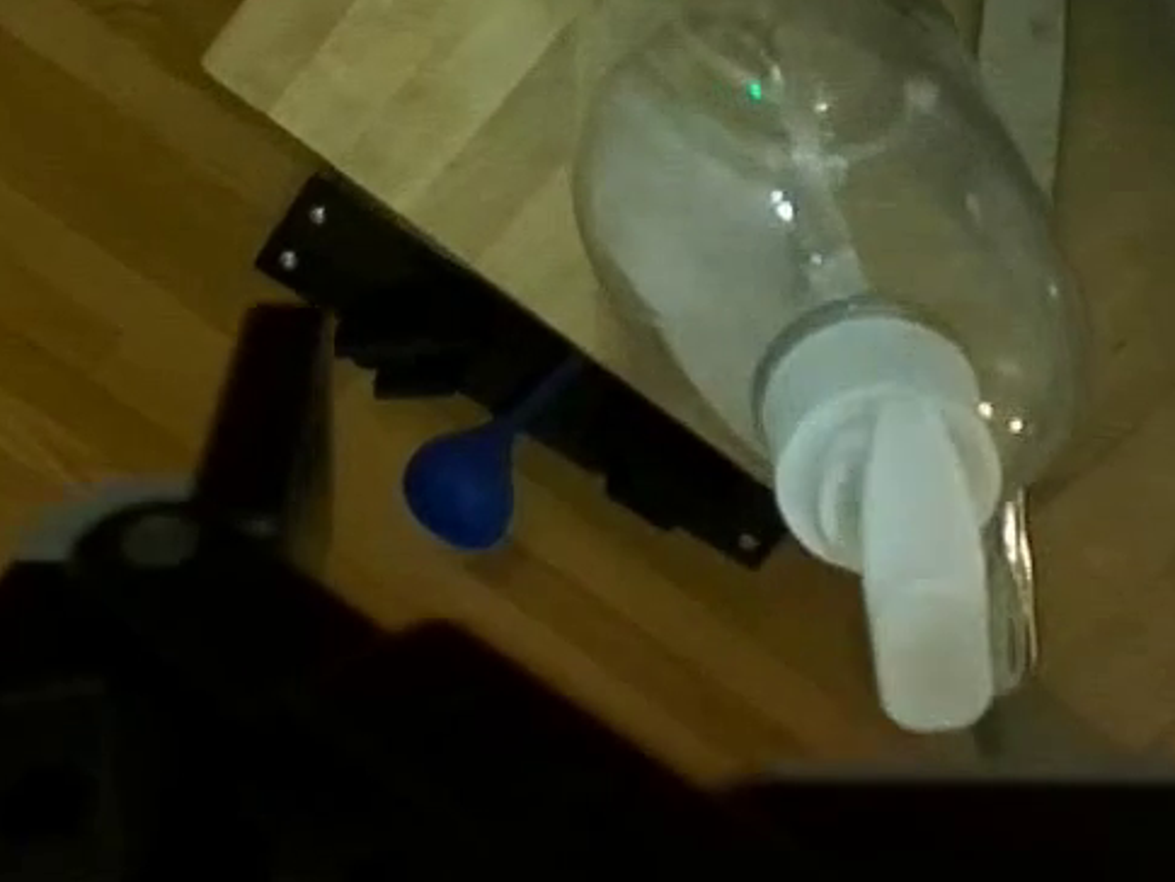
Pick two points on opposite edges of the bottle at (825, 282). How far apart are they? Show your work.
Actual span: about 6.7 cm
Edges: (686, 375), (1017, 154)
Span in the image = sqrt((1017 - 686)^2 + (375 - 154)^2) = 398 px
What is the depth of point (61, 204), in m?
1.529
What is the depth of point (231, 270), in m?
1.539
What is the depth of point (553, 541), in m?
1.600
